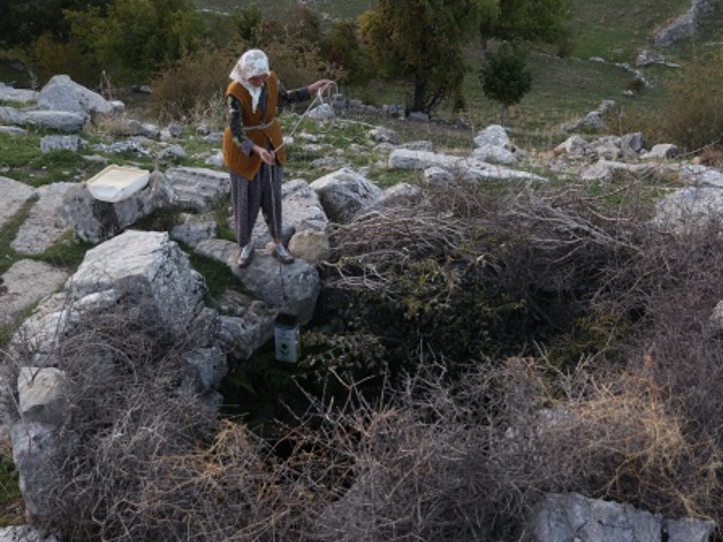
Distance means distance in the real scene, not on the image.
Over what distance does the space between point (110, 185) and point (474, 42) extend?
69.3 ft

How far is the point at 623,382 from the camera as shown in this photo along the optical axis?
217 inches

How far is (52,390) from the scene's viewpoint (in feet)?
17.8

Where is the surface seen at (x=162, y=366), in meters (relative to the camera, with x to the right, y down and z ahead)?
(-1.21, 0.58, 6.00)

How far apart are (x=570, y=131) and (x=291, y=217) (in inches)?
513

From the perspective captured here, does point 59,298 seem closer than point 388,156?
Yes

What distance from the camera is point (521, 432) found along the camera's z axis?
505cm

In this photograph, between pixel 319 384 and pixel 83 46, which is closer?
pixel 319 384

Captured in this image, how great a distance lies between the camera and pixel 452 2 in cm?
1922

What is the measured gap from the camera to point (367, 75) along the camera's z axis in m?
21.0

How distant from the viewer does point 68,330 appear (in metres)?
5.95

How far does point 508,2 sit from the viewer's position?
24425mm

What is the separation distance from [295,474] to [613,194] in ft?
13.4

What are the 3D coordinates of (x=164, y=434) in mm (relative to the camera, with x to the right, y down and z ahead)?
(-1063, 881, 5315)

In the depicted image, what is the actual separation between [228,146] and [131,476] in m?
2.57

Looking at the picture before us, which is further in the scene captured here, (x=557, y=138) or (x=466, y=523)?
(x=557, y=138)

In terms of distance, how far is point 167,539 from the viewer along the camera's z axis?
493 centimetres

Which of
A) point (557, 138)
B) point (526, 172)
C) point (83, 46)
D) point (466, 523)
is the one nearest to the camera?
point (466, 523)

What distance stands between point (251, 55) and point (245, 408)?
235 centimetres

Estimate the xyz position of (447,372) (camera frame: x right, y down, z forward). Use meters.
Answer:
(0.59, 0.69, 6.59)

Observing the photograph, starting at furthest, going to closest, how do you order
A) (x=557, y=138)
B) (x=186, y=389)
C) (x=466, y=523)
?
(x=557, y=138)
(x=186, y=389)
(x=466, y=523)

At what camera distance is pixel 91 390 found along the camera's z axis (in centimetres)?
553

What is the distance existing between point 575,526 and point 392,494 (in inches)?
35.5
